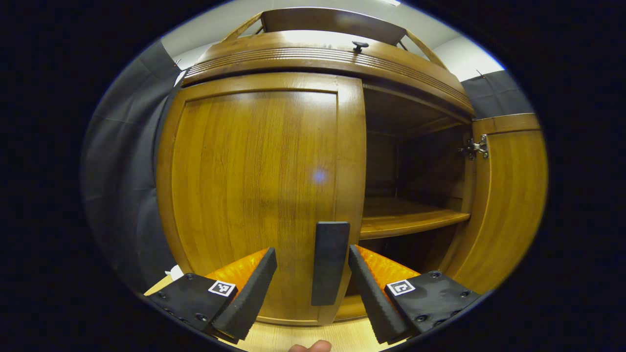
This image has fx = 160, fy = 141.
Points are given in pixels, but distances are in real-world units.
| est. distance the spot at [226, 188] to the spot at [268, 171] | 5.4 centimetres |
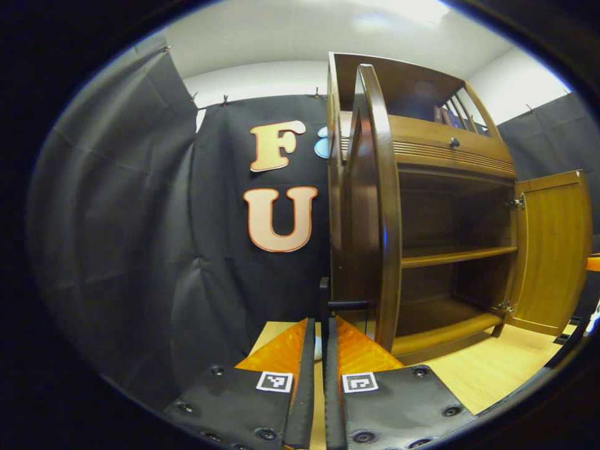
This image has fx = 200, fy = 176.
| est. distance the spot at [305, 189] to the spot at [433, 239] | 60.4 centimetres |
